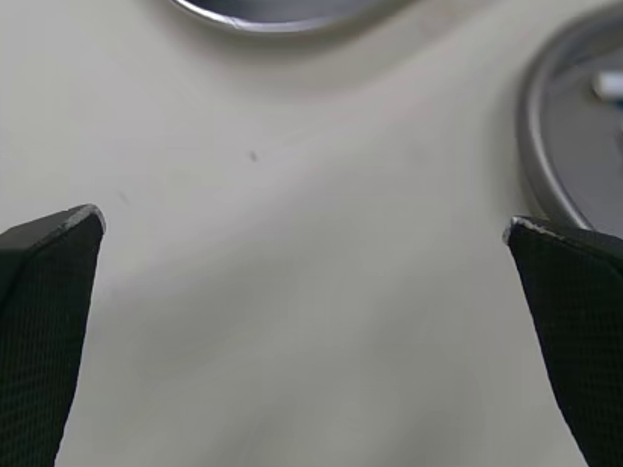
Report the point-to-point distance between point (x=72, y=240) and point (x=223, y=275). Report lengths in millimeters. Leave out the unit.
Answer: 84
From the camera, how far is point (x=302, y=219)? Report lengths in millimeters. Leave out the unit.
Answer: 175
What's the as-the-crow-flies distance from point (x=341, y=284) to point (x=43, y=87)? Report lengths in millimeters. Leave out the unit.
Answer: 118
